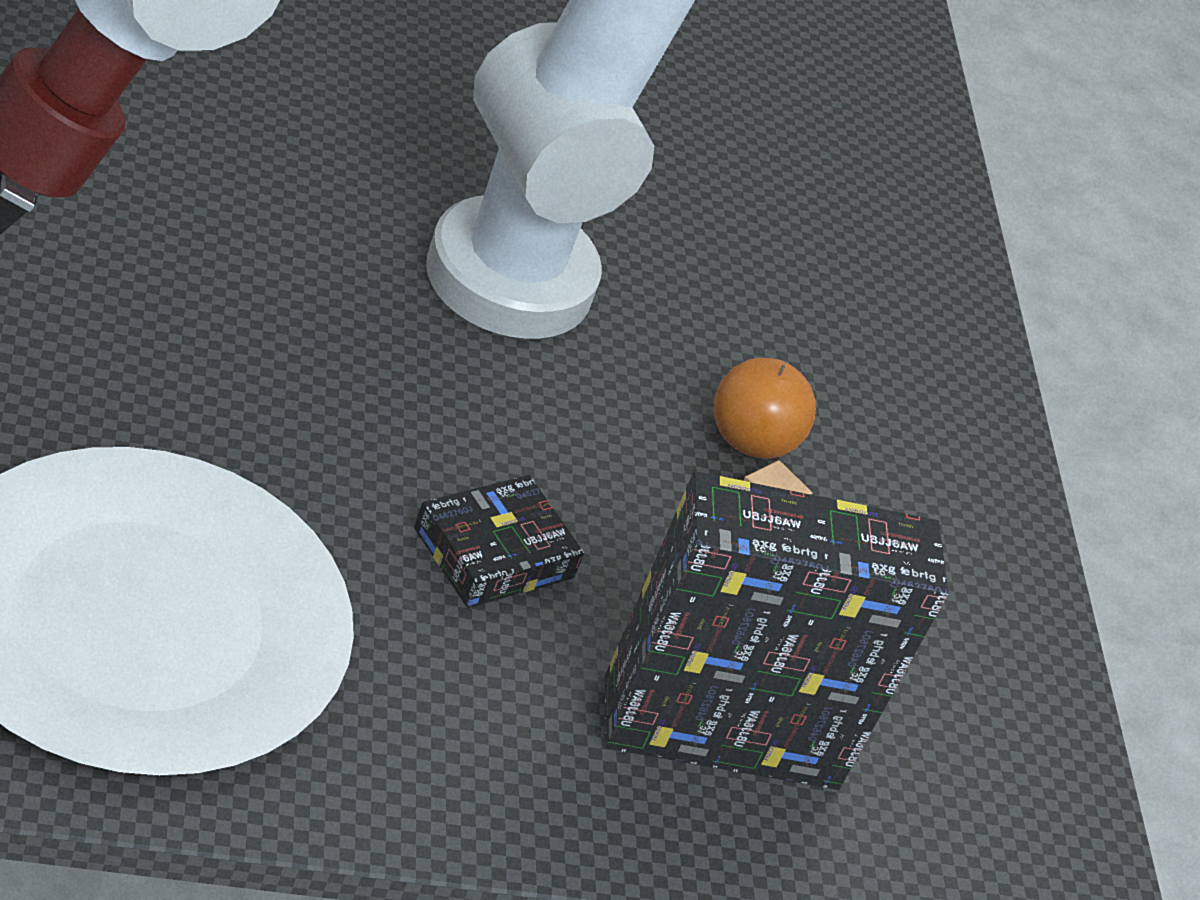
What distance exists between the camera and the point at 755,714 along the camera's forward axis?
64.07 inches

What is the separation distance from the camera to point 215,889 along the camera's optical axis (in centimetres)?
250.6

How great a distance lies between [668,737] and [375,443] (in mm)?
306

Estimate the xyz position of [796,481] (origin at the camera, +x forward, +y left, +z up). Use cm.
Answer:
(182.4, -13.8, -2.2)

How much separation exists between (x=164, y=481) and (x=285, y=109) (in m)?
0.43

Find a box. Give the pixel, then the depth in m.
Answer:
(498,540), 1.715 m

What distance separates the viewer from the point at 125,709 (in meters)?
1.56

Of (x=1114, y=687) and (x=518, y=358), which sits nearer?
(x=518, y=358)

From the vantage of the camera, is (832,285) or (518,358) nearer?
(518,358)

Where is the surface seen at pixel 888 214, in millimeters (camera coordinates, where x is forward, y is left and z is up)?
(2134, -237, 193)

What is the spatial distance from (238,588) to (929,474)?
548mm

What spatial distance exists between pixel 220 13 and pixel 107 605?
1.218 feet

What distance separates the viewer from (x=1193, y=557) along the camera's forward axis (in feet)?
10.65

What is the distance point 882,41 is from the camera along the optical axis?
91.04 inches

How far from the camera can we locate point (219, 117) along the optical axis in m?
1.98

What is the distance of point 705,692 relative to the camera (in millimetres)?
1613

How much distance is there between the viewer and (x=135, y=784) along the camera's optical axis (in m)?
1.53

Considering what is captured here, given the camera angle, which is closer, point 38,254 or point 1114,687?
point 38,254
